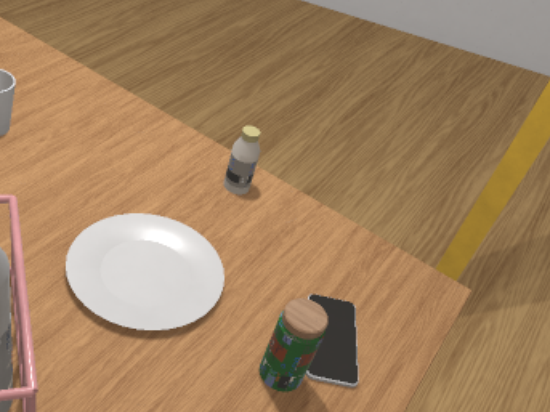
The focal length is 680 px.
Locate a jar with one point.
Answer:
(294,345)

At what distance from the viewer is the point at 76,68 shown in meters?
1.367

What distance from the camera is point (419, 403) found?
83.67 inches

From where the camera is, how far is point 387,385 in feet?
3.156

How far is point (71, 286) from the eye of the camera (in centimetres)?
93.3

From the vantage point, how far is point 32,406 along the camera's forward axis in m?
0.670

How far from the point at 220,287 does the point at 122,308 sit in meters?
0.151

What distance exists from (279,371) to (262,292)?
0.598ft

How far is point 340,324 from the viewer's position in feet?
3.332

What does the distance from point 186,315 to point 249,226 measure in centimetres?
23.9

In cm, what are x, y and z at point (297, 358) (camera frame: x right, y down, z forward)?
(2.8, 19.3, 85.3)

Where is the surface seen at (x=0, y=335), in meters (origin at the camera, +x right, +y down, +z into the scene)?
(-0.283, 0.134, 0.682)

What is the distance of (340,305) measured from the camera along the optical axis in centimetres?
104.6

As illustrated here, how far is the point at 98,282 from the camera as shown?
37.78 inches
